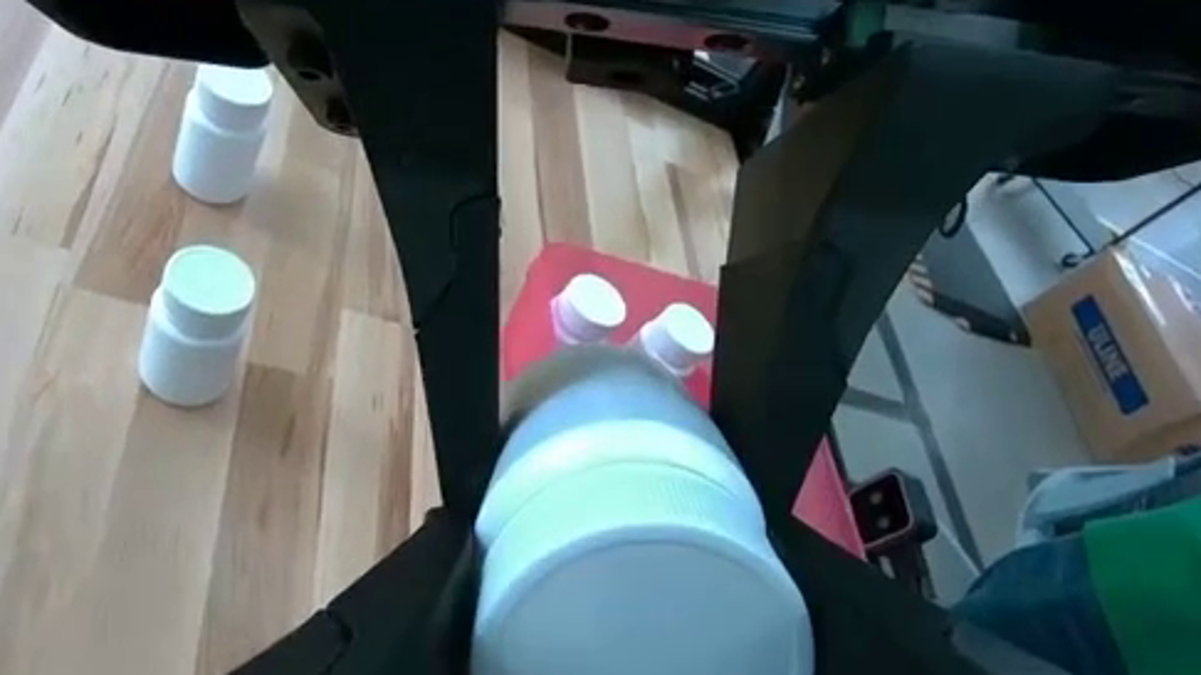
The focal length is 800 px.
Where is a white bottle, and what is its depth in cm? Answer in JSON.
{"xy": [228, 100], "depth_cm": 38.6}
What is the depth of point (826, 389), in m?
0.111
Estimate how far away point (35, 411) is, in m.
0.336
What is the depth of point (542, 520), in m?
0.087
